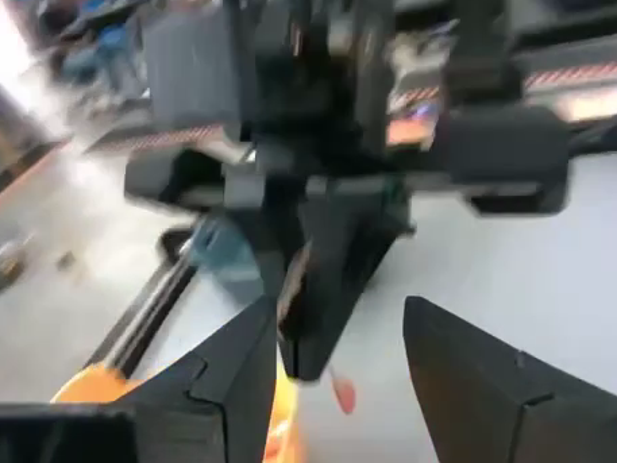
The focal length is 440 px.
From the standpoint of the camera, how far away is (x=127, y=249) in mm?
2316

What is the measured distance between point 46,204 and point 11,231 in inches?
12.27

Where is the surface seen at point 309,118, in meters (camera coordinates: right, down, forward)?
(0.000, -0.041, 0.157)

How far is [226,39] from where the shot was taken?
0.125 m

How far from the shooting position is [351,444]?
326 millimetres

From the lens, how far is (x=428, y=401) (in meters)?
0.089

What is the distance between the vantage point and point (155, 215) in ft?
8.302

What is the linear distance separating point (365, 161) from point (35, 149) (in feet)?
15.108

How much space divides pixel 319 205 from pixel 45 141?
15.250ft

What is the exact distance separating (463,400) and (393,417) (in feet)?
0.939

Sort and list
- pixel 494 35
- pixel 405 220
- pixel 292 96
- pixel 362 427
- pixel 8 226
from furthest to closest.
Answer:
pixel 8 226
pixel 494 35
pixel 362 427
pixel 405 220
pixel 292 96

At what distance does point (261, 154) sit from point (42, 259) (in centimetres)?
275.4

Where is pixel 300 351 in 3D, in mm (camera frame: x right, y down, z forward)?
(-3, 47, 172)

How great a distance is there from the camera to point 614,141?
20.27 inches

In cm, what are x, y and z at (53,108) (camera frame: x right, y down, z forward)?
(-245.6, -118.2, 415.2)

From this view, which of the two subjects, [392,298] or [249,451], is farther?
[392,298]

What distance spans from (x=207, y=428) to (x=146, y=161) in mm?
173

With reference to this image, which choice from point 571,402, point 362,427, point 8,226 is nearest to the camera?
point 571,402

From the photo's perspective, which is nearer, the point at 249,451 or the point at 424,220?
the point at 249,451

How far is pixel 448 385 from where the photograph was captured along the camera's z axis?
80 mm

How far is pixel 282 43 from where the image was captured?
0.116 m

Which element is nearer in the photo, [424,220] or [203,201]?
[203,201]

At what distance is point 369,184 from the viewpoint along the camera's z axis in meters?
0.156
